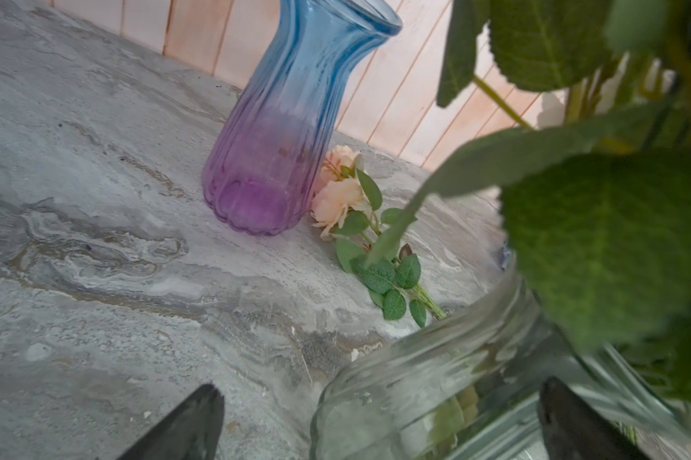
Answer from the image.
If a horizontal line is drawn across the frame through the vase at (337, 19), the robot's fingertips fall below it.
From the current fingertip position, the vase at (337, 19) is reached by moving 23 millimetres to the left, 99 millimetres up and 174 millimetres forward.
